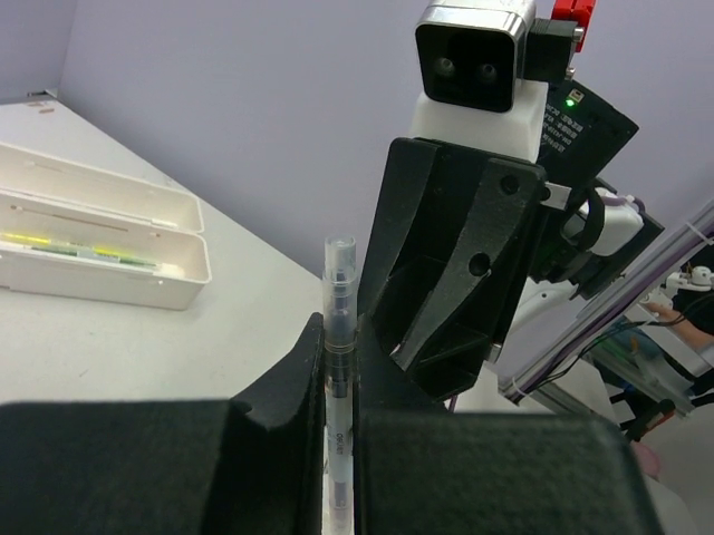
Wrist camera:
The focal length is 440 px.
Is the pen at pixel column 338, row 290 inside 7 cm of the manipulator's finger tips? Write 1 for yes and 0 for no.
1
